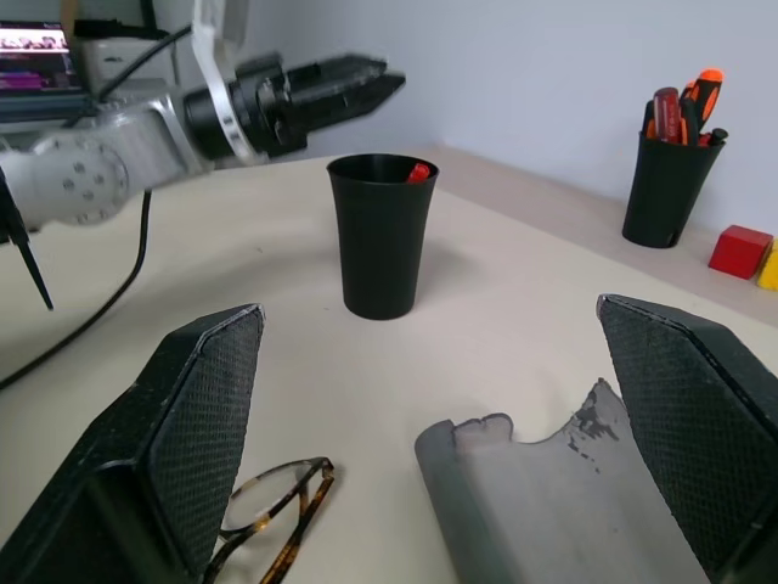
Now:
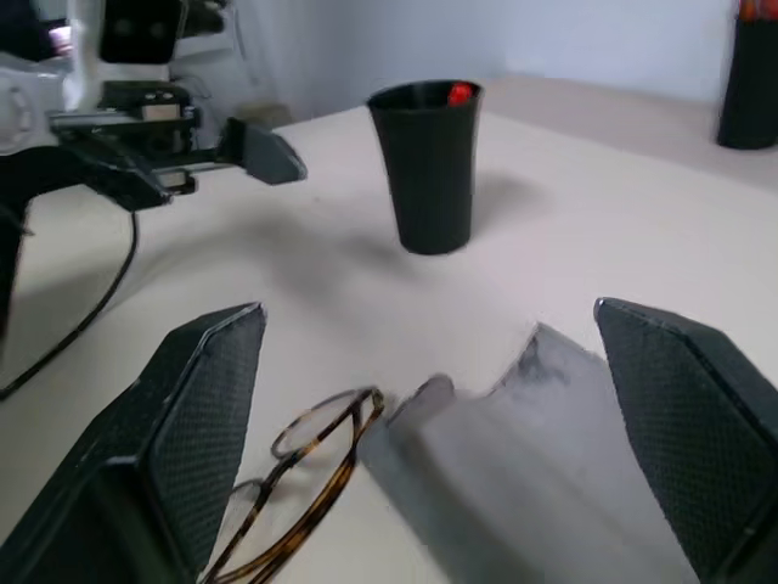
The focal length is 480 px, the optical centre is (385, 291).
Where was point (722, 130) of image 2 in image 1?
[627, 226]
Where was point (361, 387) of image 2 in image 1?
[310, 459]
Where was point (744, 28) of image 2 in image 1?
[647, 146]
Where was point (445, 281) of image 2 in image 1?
[390, 348]
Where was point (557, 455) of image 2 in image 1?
[504, 533]
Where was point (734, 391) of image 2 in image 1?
on the gripper
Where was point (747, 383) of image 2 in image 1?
on the gripper
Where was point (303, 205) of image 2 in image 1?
[244, 254]
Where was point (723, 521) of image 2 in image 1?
on the gripper
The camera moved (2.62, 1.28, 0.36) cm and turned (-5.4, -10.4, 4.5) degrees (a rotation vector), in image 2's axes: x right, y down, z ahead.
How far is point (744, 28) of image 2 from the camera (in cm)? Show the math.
In image 1: (647, 146)
Lens distortion: small
With the camera's turn undone = (647, 146) rotated by (5.4, 10.4, -4.5) degrees = (771, 44)
Parallax in x = 771 - 744 = 27 px
Pixels from centre = 771 - 385 = 386 px
Depth = (focal length * move right - pixels from centre * move ahead) / parallax = (480 * 2.62 - 386 * 0.36) / 27 = (1257.6 - 138.96) / 27 = 1118.64 / 27 = 41.4 cm
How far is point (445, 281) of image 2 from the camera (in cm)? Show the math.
In image 1: (390, 348)
Lens distortion: small
With the camera's turn undone = (390, 348) rotated by (5.4, 10.4, -4.5) degrees = (481, 299)
Parallax in x = 481 - 445 = 36 px
Pixels from centre = 481 - 385 = 96 px
Depth = (focal length * move right - pixels from centre * move ahead) / parallax = (480 * 2.62 - 96 * 0.36) / 36 = (1257.6 - 34.56) / 36 = 1223.04 / 36 = 34.0 cm
